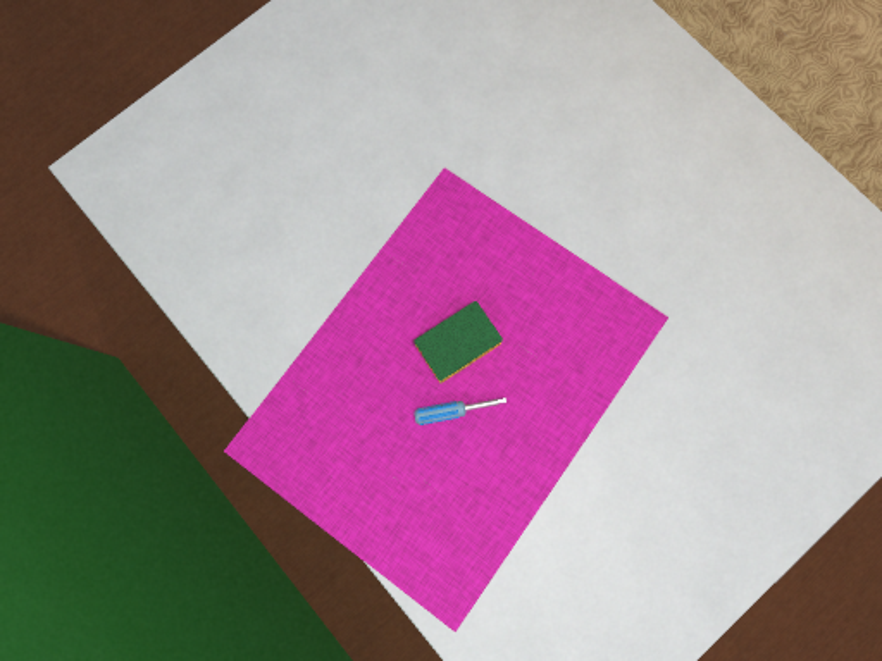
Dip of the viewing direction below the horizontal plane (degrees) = 79°
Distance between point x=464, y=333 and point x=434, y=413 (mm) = 113 millimeters
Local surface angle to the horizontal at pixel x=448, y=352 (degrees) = 0°
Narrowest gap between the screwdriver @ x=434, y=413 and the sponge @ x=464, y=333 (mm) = 28 millimeters
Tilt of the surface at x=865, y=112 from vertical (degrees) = 0°
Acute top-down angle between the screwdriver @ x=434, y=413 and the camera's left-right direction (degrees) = 11°
